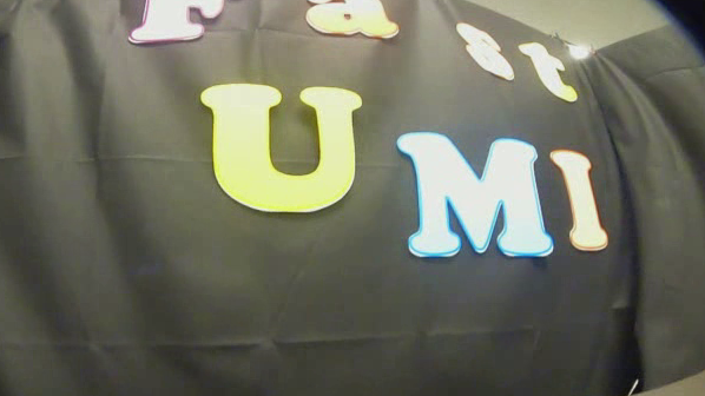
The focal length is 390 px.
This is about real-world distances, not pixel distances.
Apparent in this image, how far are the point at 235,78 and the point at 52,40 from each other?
1.474 feet

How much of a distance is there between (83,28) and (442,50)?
87.9 centimetres

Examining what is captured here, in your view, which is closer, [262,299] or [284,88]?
[262,299]

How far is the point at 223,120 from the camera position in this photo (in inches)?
29.73

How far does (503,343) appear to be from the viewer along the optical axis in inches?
30.48

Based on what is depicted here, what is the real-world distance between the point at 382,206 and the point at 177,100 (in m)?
0.49

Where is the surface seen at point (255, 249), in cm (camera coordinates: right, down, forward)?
(-18.4, 11.1, 71.1)

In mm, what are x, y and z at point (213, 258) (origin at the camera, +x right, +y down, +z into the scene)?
(-254, 125, 669)

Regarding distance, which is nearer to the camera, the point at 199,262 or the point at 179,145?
the point at 199,262

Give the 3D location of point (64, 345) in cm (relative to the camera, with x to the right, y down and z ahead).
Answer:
(-49.2, 27.6, 48.1)

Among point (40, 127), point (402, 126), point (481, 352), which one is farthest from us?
point (402, 126)

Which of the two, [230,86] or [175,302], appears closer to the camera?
[175,302]

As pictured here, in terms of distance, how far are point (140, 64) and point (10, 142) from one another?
1.110 feet

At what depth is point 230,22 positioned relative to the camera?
2.738 feet

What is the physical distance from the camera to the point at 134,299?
581 millimetres

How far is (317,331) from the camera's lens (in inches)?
27.47

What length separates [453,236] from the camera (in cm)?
81.8

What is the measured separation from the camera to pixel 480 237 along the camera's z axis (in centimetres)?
82.5

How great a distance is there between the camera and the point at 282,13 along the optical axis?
0.89m

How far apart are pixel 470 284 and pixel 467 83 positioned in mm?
571

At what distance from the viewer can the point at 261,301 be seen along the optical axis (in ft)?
2.24

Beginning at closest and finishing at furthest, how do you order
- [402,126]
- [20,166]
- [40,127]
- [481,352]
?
[20,166] < [40,127] < [481,352] < [402,126]

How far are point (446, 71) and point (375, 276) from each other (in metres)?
0.63
